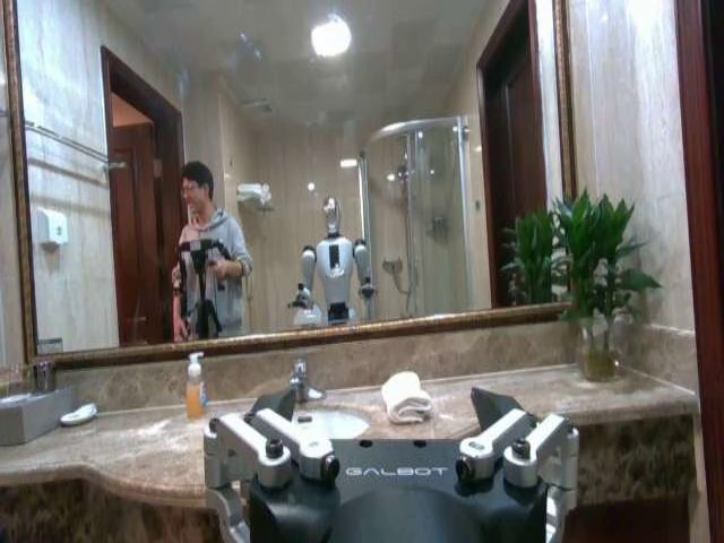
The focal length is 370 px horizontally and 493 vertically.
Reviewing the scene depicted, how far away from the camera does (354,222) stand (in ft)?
12.401

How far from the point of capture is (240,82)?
2.847 meters

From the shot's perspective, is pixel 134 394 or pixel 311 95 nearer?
pixel 134 394

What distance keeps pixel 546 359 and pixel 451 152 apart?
250.2 centimetres

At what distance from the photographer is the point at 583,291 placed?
1.146 metres

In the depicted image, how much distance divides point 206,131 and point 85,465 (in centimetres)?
224.0

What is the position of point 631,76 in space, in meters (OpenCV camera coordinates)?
(0.808, -0.455, 1.103)

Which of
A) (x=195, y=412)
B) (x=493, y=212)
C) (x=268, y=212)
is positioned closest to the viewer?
(x=195, y=412)

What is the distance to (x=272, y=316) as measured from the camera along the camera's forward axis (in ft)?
12.279

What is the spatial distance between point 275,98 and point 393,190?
131.8 cm

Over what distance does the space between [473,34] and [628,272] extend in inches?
76.89

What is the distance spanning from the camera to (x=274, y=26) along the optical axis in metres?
2.317

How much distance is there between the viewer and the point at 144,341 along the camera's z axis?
8.367ft

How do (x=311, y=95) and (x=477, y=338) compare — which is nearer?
(x=477, y=338)

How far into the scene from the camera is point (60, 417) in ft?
4.179

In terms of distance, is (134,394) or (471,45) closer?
(134,394)

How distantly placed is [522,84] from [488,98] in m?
0.341

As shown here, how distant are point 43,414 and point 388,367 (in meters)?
1.162

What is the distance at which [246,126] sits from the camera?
334.1 cm

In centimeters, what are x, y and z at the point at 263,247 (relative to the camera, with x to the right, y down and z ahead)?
(-105.4, -23.3, 378.5)

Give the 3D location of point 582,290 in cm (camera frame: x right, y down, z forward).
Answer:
(68.4, 3.1, 114.9)

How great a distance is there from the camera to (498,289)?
2434mm

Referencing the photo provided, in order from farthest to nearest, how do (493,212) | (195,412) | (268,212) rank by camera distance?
(268,212)
(493,212)
(195,412)
